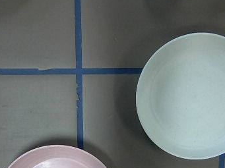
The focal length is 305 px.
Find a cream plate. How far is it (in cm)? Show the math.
Location: (198, 95)
Edge pixels: (174, 39), (223, 153)
Apparent size = √((223 − 174)² + (153 − 39)²) = 124 px
Real size ≈ 20.3 cm
Distance from the camera = focal length × real size / apparent size = 305 × 20.3 / 124 = 49.9 cm
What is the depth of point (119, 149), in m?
0.52
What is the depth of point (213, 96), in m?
0.51
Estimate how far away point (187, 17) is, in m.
0.49
